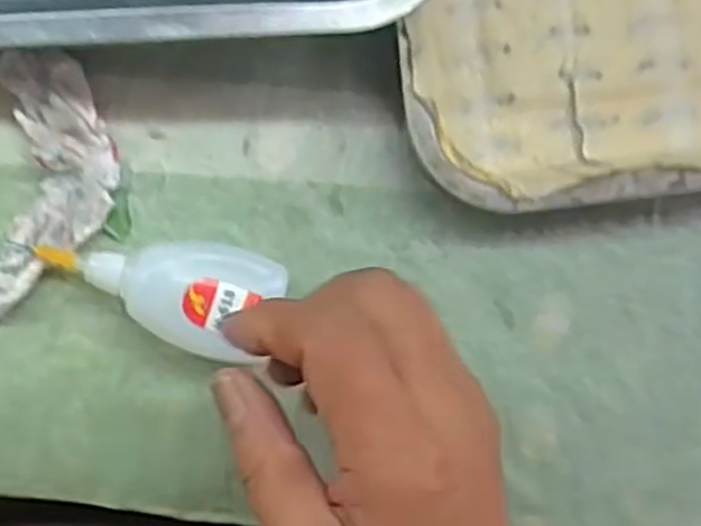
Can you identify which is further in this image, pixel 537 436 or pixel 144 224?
pixel 537 436

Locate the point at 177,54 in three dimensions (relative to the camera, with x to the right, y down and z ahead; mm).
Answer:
(-75, -89, 352)

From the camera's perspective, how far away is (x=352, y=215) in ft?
1.194

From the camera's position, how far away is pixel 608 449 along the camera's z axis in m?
0.389

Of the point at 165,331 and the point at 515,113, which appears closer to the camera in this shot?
the point at 165,331

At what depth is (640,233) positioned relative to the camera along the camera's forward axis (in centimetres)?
39.5

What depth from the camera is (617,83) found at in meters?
0.393

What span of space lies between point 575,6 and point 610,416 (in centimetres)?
17.6

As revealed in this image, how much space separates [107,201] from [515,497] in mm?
216

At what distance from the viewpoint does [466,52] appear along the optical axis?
37.9 cm

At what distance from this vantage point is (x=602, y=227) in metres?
0.391

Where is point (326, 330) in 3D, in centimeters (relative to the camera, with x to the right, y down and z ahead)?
(-0.9, 2.0, 25.1)

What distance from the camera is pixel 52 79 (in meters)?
0.322

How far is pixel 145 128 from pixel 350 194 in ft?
0.301

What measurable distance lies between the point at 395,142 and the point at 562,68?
7.8cm

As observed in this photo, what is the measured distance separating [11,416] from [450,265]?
19.8 centimetres

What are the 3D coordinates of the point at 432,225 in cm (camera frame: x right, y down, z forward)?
(3.1, -1.5, 37.4)

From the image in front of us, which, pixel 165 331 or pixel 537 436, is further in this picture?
pixel 537 436

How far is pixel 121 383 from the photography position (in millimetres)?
340

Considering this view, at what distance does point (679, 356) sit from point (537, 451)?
0.074m

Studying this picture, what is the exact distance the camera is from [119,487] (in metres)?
0.337
